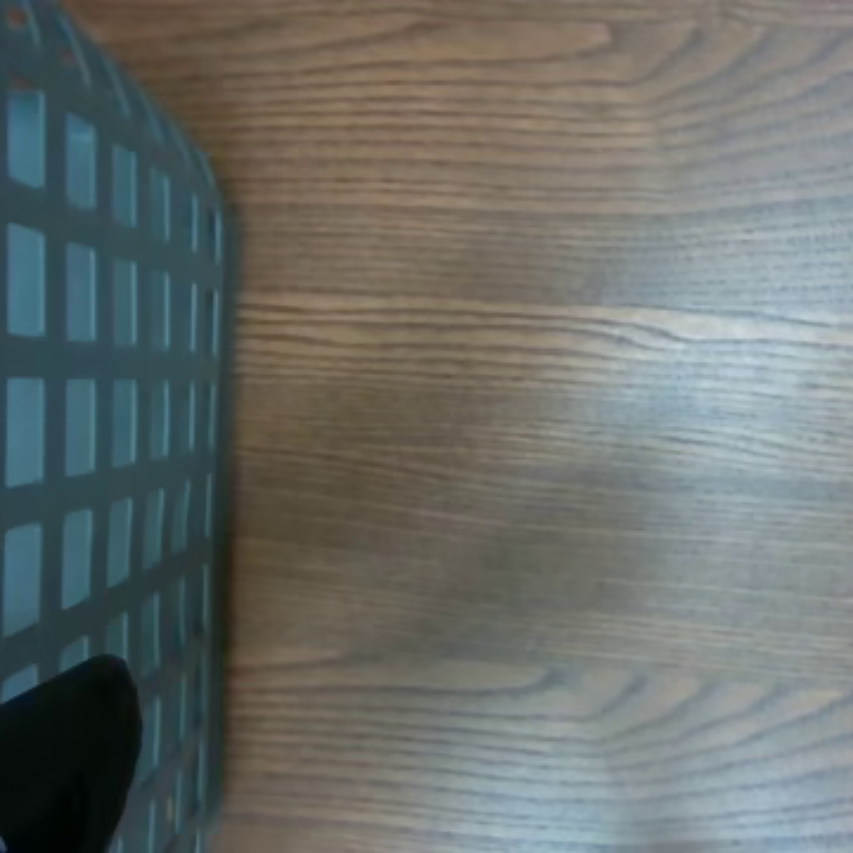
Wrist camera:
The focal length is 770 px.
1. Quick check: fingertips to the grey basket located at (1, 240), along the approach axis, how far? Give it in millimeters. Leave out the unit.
121
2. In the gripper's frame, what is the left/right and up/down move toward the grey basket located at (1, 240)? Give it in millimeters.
left 132 / up 31
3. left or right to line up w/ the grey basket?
left
